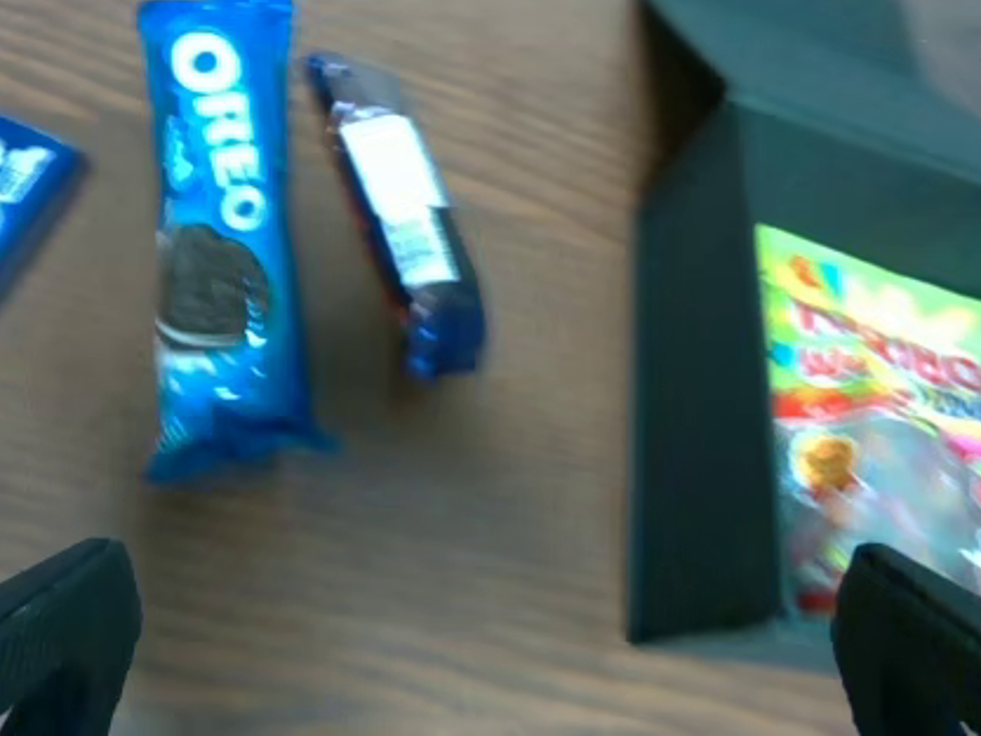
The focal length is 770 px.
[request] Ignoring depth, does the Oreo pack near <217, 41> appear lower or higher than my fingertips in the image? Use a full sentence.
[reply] In the image, the Oreo pack near <217, 41> appears higher than the fingertips.
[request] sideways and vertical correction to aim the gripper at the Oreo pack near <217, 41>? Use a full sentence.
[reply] Relative to where the gripper currently aims, the Oreo pack near <217, 41> lies 9.3 cm to the left and 4.0 cm up.
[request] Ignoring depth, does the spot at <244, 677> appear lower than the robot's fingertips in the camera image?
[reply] Yes.
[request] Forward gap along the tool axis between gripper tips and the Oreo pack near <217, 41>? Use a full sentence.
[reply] The remaining forward travel before the fingers are even with the Oreo pack near <217, 41> is 21.2 cm.
